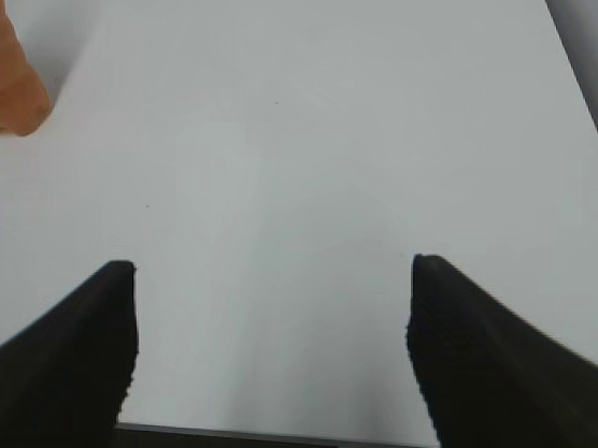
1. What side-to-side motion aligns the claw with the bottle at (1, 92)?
left: 20.0 cm
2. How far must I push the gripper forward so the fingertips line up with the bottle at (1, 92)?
29.8 cm
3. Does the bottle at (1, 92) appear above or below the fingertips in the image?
above
